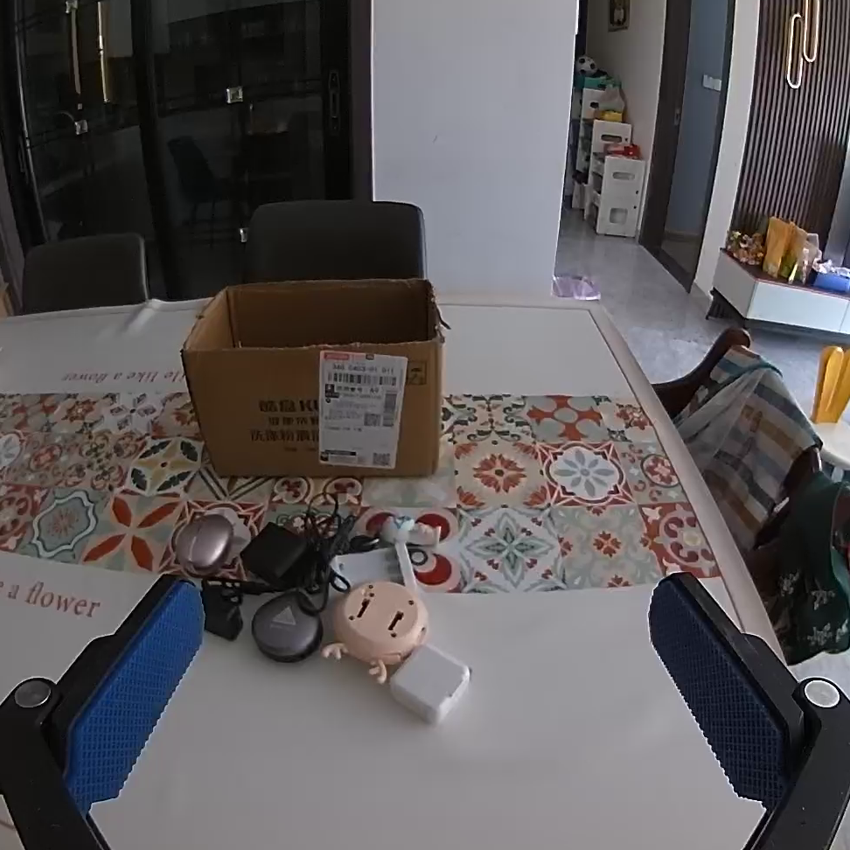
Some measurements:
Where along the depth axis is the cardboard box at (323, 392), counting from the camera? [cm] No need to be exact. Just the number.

46

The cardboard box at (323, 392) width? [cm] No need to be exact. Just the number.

23

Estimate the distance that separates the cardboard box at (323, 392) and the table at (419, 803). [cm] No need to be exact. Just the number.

34

